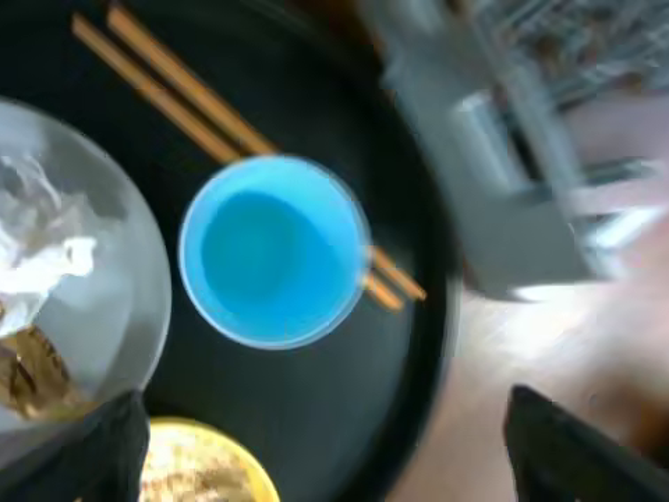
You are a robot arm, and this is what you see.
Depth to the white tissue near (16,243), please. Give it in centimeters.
The white tissue near (16,243) sits about 24.5 cm away.
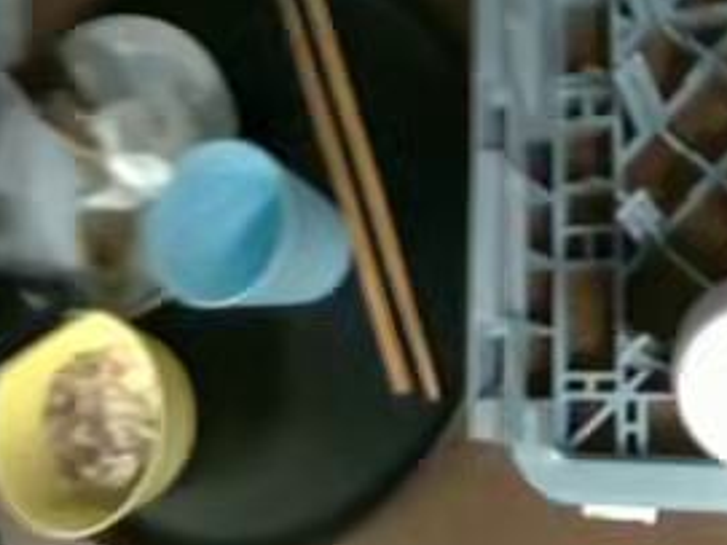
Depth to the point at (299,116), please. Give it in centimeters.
The point at (299,116) sits about 49.7 cm away.
